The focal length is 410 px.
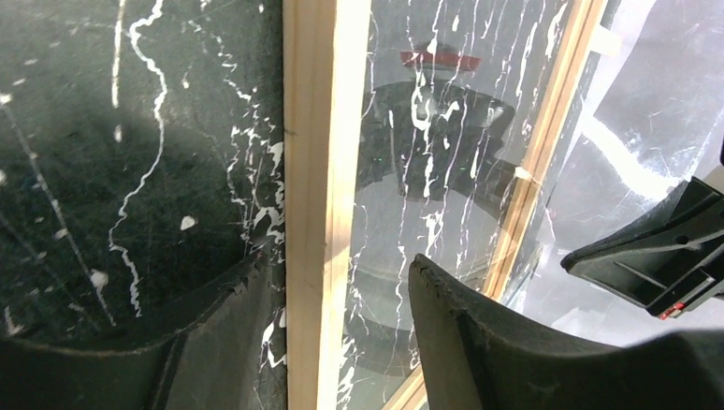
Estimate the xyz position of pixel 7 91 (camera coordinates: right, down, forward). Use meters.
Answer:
(-0.066, -0.021, 0.072)

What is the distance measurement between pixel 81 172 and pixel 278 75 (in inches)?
2.38

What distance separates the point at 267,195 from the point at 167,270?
40 mm

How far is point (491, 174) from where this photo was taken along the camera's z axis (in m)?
0.34

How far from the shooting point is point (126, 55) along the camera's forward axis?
86 millimetres

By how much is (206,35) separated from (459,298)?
8.9 cm

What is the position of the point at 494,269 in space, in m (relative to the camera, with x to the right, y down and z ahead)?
(0.156, 0.076, 0.485)

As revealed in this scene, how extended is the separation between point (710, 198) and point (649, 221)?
4.3 centimetres

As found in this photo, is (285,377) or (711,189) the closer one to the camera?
(285,377)

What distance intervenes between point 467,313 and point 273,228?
8.3 cm

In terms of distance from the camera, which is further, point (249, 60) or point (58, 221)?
point (249, 60)

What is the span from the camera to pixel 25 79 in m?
0.07

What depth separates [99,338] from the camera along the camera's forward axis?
6.6 centimetres

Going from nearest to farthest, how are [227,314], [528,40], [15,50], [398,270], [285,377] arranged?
[15,50]
[227,314]
[285,377]
[398,270]
[528,40]

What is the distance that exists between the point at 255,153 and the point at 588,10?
0.37 metres

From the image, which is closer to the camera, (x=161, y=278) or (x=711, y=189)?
(x=161, y=278)

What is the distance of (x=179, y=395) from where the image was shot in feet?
0.22

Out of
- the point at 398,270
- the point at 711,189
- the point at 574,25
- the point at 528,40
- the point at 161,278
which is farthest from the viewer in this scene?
the point at 574,25

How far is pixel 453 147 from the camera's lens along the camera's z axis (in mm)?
252

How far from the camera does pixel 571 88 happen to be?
387mm

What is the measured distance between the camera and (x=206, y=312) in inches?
3.34

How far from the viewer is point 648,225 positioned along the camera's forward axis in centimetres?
33.1

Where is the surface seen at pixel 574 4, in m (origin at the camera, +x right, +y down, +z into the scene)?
(0.175, -0.165, 0.339)
